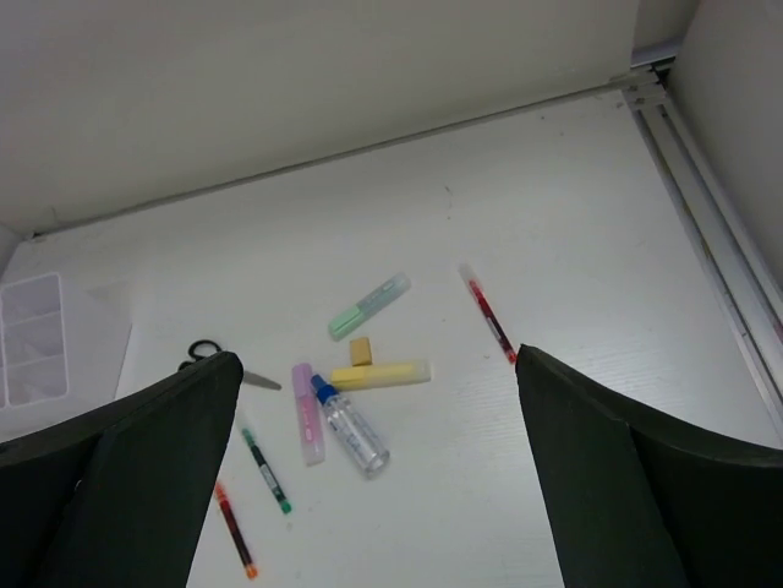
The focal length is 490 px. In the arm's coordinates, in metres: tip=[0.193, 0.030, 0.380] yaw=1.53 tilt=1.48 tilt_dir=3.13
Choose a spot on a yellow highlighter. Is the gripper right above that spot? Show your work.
Yellow highlighter: at (411, 373)
Where the gripper would land: (507, 535)
Offset right in the image ≈ -0.082 m
Offset up in the image ≈ 0.167 m
Image right, in the arm's axes = (cos(yaw), sin(yaw)) = (cos(1.53), sin(1.53)) = (0.041, 0.999)
Image up, in the arm's axes = (-sin(yaw), cos(yaw)) = (-0.999, 0.041)
Move = offset right * image right + offset up * image up = -0.082 * (0.041, 0.999) + 0.167 * (-0.999, 0.041) = (-0.170, -0.075) m
Goal = tip + move = (0.193, 0.030) + (-0.170, -0.075) = (0.023, -0.045) m
Distance to move = sqrt((-0.170)^2 + (-0.075)^2) = 0.186 m
Lined up (within 0.02 m)? 0.186 >= 0.02, so no
